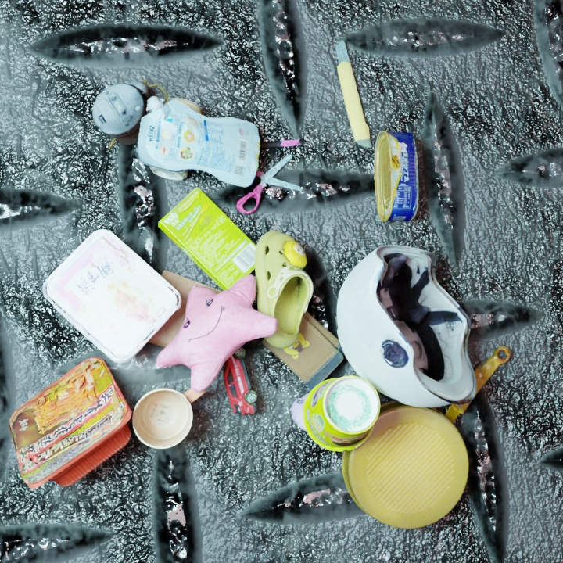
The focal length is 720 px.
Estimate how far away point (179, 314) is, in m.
1.10
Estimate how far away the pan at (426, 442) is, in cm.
114.6
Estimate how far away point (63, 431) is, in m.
0.97
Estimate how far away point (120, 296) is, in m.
1.04
